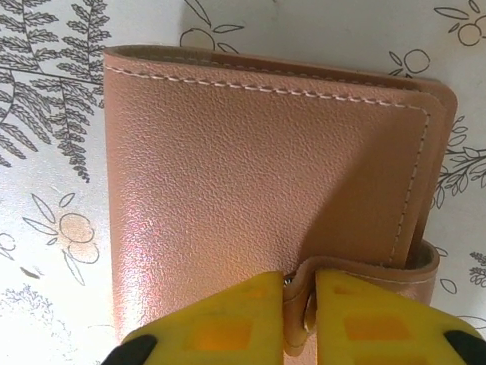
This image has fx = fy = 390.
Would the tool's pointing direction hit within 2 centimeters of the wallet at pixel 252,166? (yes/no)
no
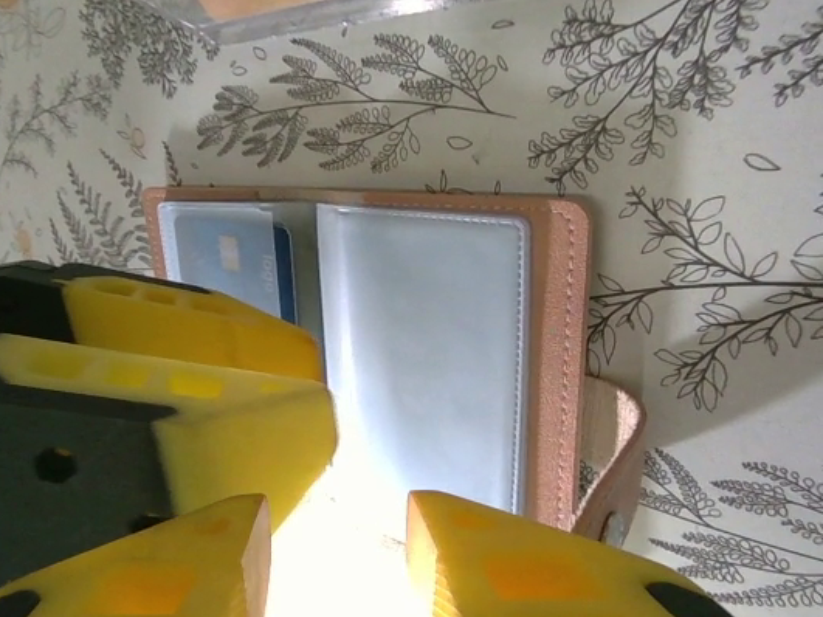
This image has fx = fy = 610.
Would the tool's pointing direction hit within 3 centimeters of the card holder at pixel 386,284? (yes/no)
yes
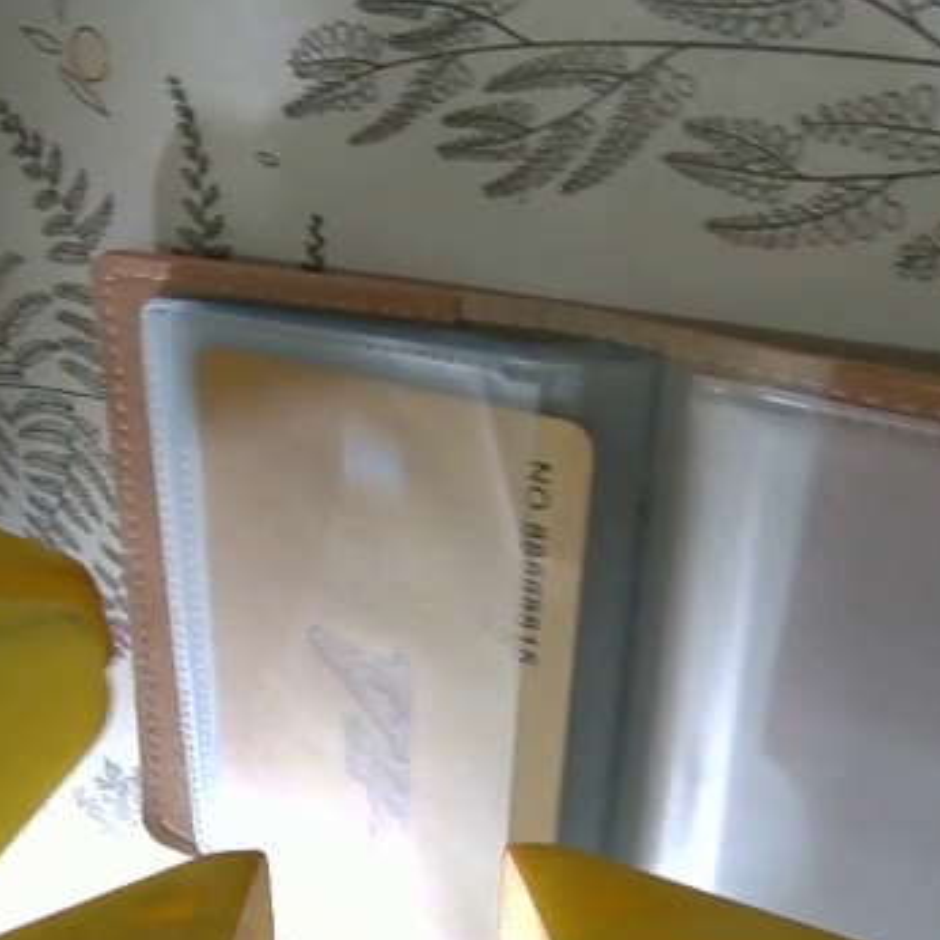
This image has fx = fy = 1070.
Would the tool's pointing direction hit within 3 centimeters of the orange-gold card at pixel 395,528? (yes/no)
yes
